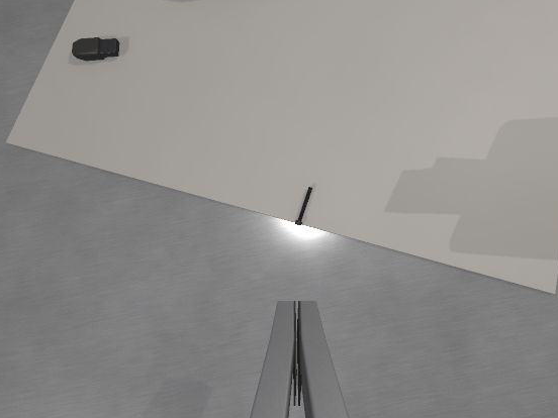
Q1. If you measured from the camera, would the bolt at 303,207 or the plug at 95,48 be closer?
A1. the bolt

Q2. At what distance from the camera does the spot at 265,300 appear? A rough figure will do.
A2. 192 millimeters

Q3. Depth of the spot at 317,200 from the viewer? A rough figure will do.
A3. 201 millimeters

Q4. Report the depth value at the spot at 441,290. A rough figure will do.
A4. 183 millimeters

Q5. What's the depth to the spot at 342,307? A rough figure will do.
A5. 186 millimeters

